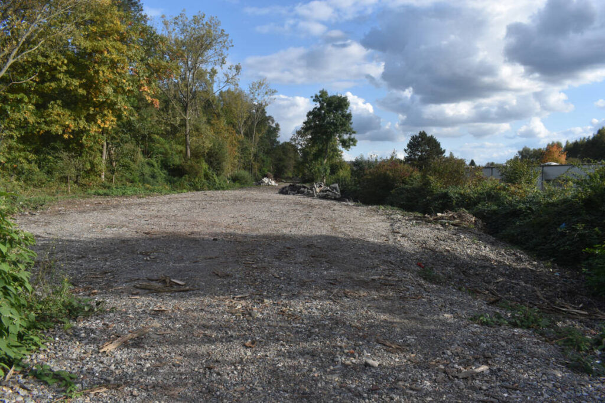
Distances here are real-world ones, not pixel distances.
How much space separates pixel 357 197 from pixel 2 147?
15.7 meters

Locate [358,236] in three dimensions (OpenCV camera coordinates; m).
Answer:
(1.23, 0.77, 8.21)

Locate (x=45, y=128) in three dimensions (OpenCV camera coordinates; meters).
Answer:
(-10.14, -2.86, 14.66)

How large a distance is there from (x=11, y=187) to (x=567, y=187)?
52.5 ft

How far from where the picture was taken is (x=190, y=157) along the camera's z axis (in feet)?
82.7

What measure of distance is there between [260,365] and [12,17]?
14884mm

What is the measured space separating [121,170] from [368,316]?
1818 centimetres

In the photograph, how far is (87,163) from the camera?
16.4 meters

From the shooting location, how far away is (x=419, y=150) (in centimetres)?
4847

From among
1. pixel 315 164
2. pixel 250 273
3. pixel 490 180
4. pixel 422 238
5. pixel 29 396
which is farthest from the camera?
pixel 315 164

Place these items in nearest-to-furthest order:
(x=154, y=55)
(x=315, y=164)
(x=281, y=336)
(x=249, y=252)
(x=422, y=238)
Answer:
(x=281, y=336)
(x=249, y=252)
(x=422, y=238)
(x=154, y=55)
(x=315, y=164)

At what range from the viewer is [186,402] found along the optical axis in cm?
245

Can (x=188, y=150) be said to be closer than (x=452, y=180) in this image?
No

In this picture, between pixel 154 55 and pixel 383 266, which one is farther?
pixel 154 55

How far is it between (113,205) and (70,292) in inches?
359

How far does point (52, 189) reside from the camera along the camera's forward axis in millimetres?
14297

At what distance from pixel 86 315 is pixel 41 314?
37cm

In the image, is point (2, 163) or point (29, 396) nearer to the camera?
point (29, 396)

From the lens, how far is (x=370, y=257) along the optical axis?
628cm

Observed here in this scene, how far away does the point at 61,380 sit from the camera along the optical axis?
2602mm

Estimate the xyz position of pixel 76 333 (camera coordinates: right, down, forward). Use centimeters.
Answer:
(-199, 116, 327)

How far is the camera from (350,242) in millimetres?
7441

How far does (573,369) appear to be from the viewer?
10.1 feet
